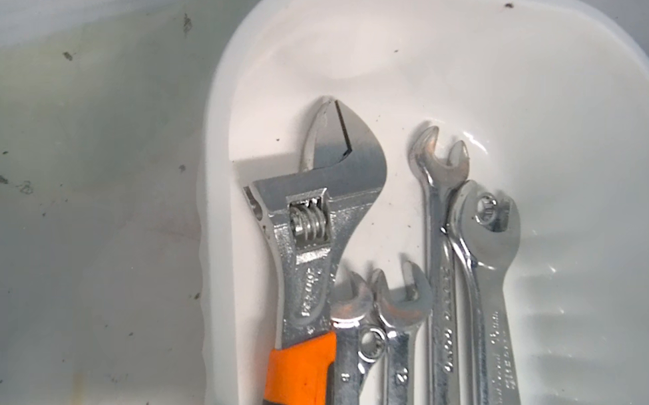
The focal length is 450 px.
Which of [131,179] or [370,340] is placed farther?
[370,340]

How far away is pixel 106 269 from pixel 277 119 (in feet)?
0.269

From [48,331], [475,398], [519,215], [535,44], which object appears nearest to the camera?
[48,331]

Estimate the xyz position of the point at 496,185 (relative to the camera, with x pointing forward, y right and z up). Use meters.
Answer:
(0.217, 0.072, 0.007)

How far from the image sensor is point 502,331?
205mm

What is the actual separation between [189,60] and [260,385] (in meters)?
0.115

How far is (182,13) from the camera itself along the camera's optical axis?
0.166 meters

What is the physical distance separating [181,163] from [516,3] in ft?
0.393

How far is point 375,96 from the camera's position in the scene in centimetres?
18.9

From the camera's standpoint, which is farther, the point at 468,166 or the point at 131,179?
the point at 468,166

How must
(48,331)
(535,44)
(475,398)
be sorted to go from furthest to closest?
(475,398) → (535,44) → (48,331)

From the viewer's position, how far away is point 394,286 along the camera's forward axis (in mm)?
187

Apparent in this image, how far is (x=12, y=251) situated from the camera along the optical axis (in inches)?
5.08

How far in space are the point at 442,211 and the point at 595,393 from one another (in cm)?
8.4

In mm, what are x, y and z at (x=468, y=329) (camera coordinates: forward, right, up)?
(200, 56, -49)

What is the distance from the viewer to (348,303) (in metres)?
0.173

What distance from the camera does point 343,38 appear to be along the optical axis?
0.156 m

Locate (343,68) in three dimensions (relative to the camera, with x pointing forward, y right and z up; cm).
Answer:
(17.3, 0.6, 4.7)

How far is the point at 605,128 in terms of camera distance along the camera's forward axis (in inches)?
7.43

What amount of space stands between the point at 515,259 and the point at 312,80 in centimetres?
11.7

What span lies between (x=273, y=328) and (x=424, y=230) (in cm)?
7.5

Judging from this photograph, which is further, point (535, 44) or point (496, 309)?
point (496, 309)

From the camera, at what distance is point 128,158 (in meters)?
0.150
